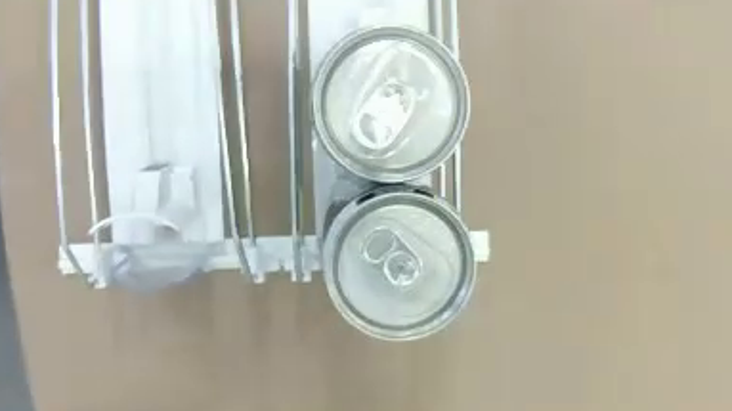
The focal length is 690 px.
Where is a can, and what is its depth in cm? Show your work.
Position in the image: (390, 88)
Endpoints: (312, 105), (469, 105)
Span in pixels = 469 − 312 = 157 px
Physical span ≈ 5.4 cm
Depth = focal length × physical span / span in pixels = 690 × 5.4 / 157 = 23.7 cm
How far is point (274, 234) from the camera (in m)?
0.38
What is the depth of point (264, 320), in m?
0.40
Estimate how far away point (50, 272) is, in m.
0.39
